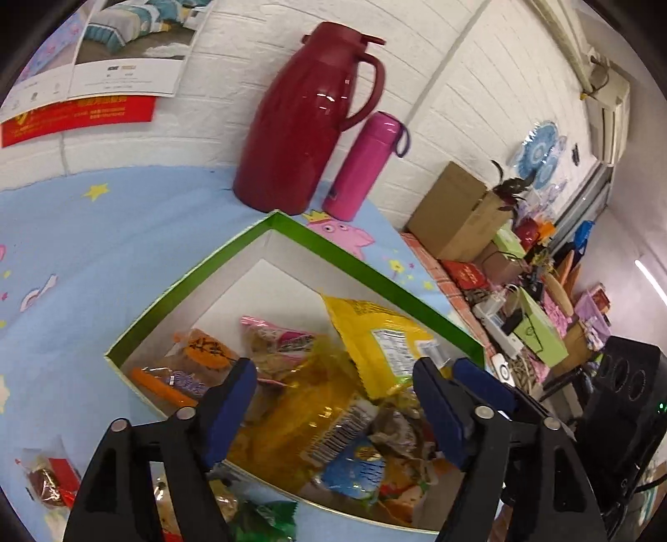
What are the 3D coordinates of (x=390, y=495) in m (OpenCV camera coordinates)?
(0.043, 0.155, 0.148)

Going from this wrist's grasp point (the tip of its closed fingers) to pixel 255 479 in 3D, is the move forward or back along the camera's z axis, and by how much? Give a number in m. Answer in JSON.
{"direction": "back", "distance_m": 0.031}

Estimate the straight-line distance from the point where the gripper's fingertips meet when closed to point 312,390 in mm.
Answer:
26

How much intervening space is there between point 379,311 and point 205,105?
0.399m

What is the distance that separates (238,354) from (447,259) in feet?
2.170

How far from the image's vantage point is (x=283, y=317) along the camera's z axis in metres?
0.254

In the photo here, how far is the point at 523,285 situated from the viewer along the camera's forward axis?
0.892 metres

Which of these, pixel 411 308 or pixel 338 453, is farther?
pixel 411 308

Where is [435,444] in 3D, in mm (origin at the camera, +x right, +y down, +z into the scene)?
(86, 128, 178)

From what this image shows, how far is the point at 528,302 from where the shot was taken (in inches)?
24.41

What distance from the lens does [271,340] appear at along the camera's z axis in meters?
0.198

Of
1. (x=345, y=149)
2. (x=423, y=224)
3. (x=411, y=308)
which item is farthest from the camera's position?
(x=423, y=224)

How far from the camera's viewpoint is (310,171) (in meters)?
0.344

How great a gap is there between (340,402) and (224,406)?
0.072m

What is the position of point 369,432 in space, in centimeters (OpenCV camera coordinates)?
(2.4, 9.4, 15.5)

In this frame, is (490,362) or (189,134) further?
(490,362)

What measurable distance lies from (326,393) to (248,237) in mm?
155

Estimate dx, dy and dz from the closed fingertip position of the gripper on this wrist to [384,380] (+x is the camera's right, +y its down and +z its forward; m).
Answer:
(0.028, 0.014, 0.005)

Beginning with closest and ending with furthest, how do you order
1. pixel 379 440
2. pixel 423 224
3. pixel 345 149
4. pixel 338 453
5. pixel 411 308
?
pixel 338 453 → pixel 379 440 → pixel 411 308 → pixel 345 149 → pixel 423 224

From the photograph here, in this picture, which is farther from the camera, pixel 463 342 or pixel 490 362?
pixel 490 362

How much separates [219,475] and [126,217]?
0.309 meters

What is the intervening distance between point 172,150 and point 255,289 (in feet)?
1.000

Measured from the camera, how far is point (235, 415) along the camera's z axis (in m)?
0.082

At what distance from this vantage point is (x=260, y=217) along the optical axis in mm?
348

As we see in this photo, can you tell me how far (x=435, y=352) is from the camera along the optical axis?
184mm

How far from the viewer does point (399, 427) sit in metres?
0.166

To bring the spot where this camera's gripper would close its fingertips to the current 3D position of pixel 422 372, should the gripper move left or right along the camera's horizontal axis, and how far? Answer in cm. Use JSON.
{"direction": "right", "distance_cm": 3.8}
